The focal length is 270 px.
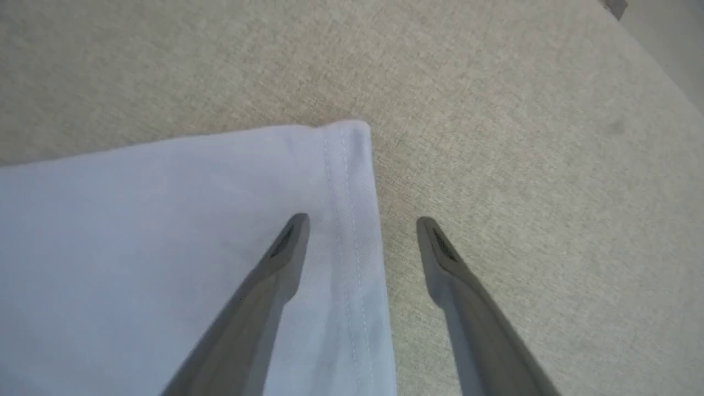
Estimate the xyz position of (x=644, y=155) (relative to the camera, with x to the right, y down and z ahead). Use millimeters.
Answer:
(175, -24, 154)

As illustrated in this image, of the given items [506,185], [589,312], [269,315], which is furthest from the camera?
[589,312]

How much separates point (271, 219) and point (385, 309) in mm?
62

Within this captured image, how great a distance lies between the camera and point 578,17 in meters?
0.139

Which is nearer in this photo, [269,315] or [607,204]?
[269,315]

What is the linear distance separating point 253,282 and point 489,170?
11.3 centimetres

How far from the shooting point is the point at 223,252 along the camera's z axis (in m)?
0.102

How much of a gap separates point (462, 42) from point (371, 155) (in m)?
0.068

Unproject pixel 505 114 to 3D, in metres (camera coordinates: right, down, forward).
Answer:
(0.074, -0.039, 0.129)

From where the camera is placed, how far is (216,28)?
0.099m

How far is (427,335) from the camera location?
128mm

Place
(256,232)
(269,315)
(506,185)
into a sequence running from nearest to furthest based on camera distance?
(269,315), (256,232), (506,185)

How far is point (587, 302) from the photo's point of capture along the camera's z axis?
0.150 meters

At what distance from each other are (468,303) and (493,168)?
0.078 m

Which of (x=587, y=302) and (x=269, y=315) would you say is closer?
(x=269, y=315)

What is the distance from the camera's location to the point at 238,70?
10.1 cm

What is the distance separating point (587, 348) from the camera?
153mm

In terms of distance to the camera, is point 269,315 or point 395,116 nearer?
point 269,315

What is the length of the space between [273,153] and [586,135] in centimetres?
16.1

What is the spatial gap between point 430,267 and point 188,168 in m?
0.094

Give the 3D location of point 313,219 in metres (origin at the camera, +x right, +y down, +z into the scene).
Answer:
(-0.016, 0.010, 0.112)

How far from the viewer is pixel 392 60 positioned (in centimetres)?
11.4

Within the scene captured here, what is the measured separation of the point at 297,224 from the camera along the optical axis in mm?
98
